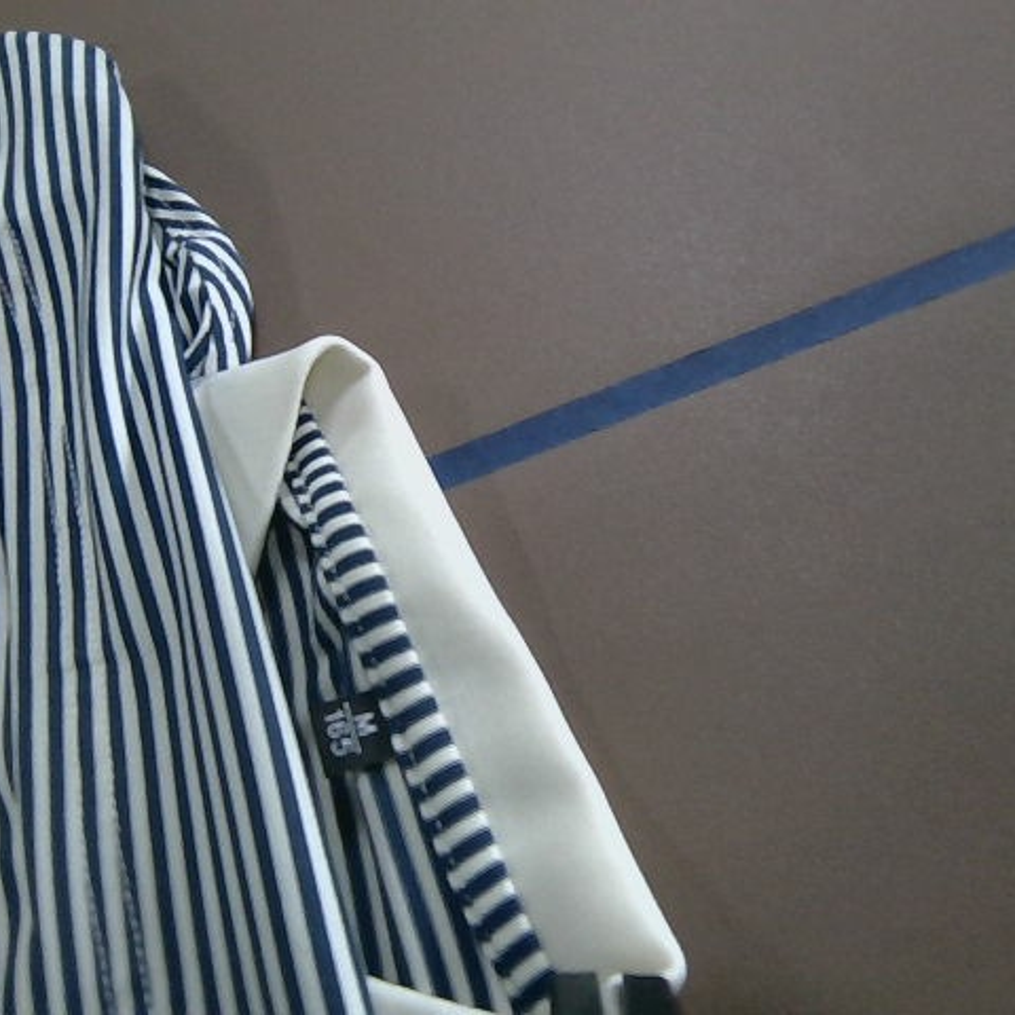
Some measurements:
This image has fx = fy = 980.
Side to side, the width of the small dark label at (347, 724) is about 1.4 cm.
